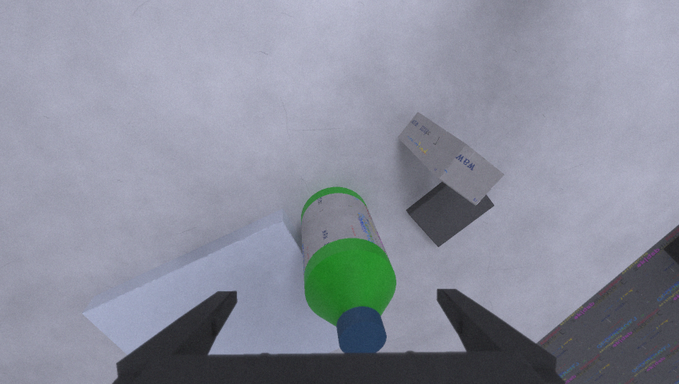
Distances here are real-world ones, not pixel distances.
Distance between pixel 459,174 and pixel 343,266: 4.0 inches
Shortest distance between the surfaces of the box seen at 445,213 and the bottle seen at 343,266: 1.6 inches
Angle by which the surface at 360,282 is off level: 56°
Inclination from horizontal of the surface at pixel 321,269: 56°
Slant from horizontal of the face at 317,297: 56°
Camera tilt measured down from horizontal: 64°
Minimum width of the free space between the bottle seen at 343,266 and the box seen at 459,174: 2.6 inches
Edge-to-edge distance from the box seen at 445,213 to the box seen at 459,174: 1.2 inches
